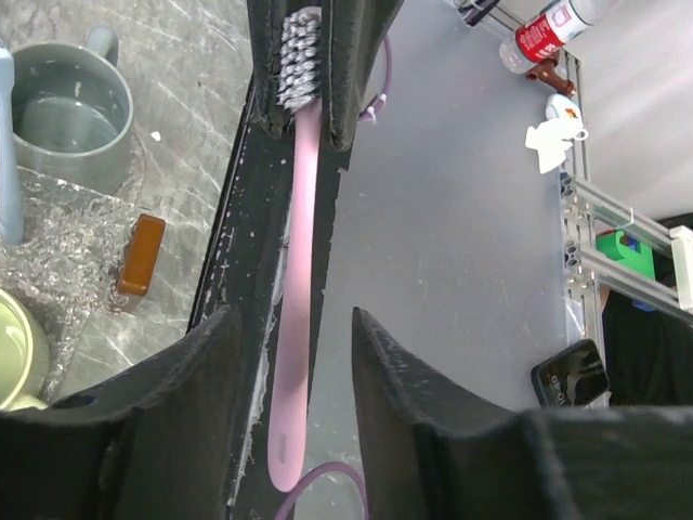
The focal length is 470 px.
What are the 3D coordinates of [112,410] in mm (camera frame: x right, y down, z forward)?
(-35, 23, 68)

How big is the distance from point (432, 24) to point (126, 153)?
530mm

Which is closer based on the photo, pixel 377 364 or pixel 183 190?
pixel 377 364

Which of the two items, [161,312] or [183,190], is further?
[183,190]

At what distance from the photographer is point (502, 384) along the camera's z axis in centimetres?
57.8

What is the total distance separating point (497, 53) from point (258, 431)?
27.04 inches

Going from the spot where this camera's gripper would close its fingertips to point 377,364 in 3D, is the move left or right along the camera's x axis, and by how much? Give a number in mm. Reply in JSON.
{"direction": "right", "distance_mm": 23}

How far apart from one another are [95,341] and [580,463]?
1.290 feet

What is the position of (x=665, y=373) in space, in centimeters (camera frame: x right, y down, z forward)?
(60.6, 21.6, 92.4)

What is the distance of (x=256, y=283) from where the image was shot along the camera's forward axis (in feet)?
1.452

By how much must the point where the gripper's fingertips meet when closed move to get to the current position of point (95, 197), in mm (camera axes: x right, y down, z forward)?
(-181, -67, 206)

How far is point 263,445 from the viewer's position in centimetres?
40.1

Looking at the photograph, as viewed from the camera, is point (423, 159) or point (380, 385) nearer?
point (380, 385)

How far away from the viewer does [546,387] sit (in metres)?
0.599

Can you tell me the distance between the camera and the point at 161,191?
1.373ft

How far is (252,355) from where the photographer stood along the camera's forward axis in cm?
42.1

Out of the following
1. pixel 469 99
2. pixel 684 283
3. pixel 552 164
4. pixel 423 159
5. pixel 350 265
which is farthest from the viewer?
pixel 684 283

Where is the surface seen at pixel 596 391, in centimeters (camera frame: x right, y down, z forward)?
(33.8, 17.9, 65.3)

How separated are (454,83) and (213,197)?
1.386 feet

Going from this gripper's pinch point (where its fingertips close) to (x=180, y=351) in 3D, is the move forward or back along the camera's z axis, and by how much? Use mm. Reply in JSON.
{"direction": "back", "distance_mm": 48}

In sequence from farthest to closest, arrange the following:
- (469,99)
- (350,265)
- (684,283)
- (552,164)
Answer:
(684,283), (552,164), (469,99), (350,265)

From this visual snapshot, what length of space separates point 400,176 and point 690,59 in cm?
85.5

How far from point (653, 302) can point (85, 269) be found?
2.827 feet

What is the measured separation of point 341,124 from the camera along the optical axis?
0.358 feet

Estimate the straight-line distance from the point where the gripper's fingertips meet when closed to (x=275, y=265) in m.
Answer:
0.315

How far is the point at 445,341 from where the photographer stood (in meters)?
0.547

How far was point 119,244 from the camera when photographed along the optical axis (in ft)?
1.252
